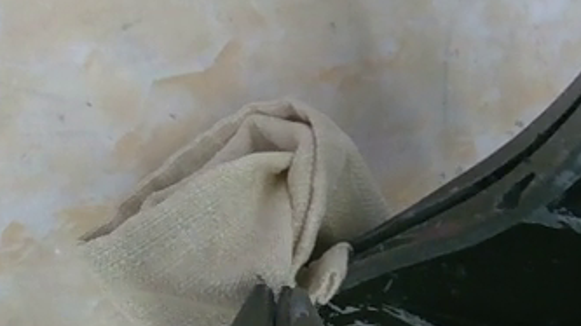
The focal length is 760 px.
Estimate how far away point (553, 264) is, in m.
0.140
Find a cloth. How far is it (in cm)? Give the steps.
Pixel: (243, 217)
Endpoints: (124, 310), (358, 154)
Size in the image = sqrt((358 - 124)**2 + (310 - 154)**2) = 281 px
True size ~ 6.2 cm
Distance from the camera = focal length * true size / size in the image = 760 * 6.2 / 281 = 16.8 cm
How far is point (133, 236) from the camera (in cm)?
15.6
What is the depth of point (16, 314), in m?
0.198
